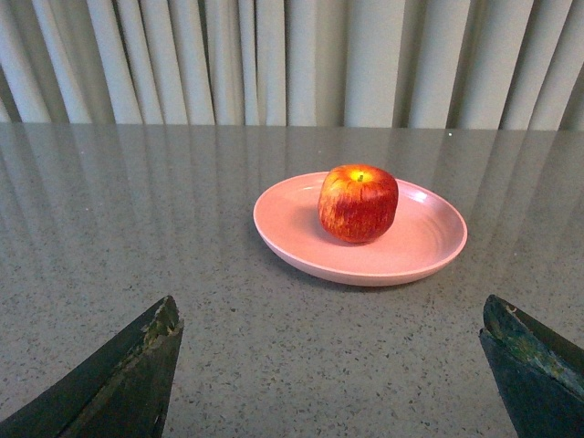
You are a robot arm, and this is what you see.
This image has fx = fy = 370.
The estimated width of the apple is 0.067m.
As the crow flies, the plate seen at (429, 246) to the apple seen at (358, 203) is 0.086m.
